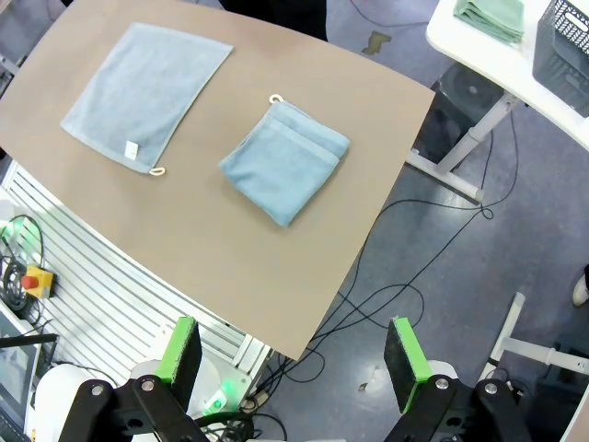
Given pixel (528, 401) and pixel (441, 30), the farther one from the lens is pixel (528, 401).
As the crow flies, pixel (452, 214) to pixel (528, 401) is 108 cm.
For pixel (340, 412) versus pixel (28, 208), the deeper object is pixel (340, 412).
